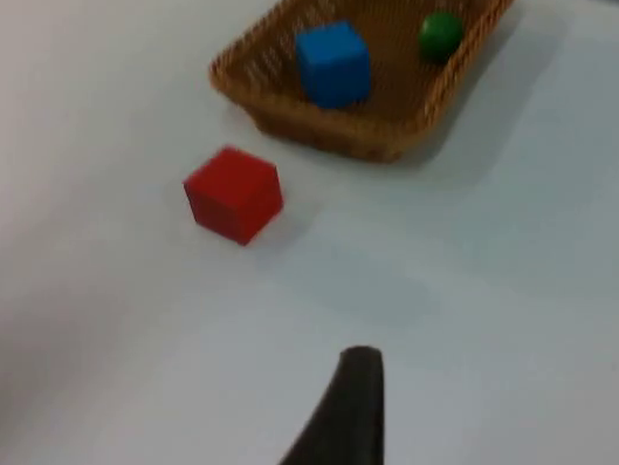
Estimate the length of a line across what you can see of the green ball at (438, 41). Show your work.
Actual span ≈ 4.4 cm
Edge pixels: (432, 61), (448, 13)
Span in the image = √((448 − 432)² + (61 − 13)²) = 51 px
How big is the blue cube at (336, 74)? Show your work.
Actual span ≈ 6.8 cm
Edge pixels: (324, 26), (344, 105)
Span in the image = √((344 − 324)² + (105 − 26)²) = 81 px
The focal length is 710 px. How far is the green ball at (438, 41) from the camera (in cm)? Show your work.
Distance = focal length × actual span ÷ span in the image = 710 × 4.4 ÷ 51 = 61.3 cm
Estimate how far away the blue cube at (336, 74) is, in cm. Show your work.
Distance = focal length × actual span ÷ span in the image = 710 × 6.8 ÷ 81 = 59.6 cm
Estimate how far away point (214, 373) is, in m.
0.45
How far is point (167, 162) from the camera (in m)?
0.59
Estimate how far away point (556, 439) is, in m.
0.41
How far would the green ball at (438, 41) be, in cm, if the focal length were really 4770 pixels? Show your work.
Distance = focal length × actual span ÷ span in the image = 4770 × 4.4 ÷ 51 = 411.5 cm
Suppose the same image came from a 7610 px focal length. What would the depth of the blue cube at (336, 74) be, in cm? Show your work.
Distance = focal length × actual span ÷ span in the image = 7610 × 6.8 ÷ 81 = 638.9 cm
